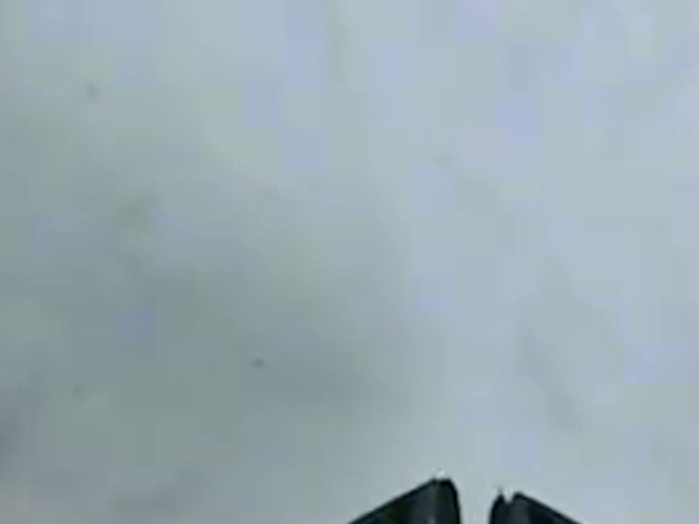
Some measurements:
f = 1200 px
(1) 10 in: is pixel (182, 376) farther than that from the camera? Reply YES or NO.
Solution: NO
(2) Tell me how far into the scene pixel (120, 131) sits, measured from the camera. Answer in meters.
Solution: approx. 0.162 m
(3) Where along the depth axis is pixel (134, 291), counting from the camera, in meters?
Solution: approx. 0.167 m
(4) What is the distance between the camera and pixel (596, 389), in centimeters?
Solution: approx. 16.2 cm
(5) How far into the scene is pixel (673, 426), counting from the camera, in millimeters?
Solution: approx. 161 mm
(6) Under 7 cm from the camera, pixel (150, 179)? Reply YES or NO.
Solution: NO
